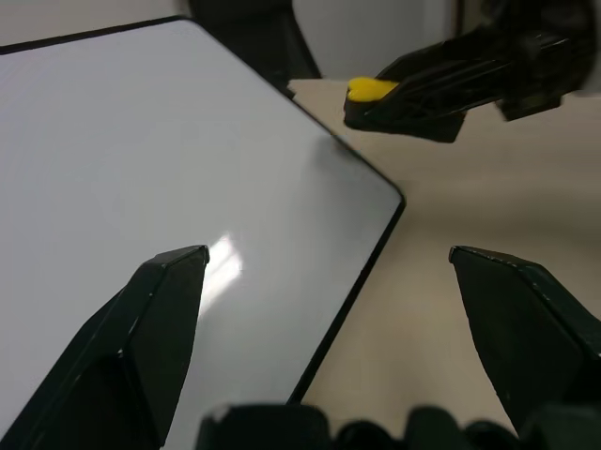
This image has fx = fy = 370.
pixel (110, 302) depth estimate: 6.7 cm
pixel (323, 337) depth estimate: 16.3 cm
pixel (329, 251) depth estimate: 19.1 cm
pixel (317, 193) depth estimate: 21.1 cm
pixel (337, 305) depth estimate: 17.5 cm
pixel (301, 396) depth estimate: 14.7 cm
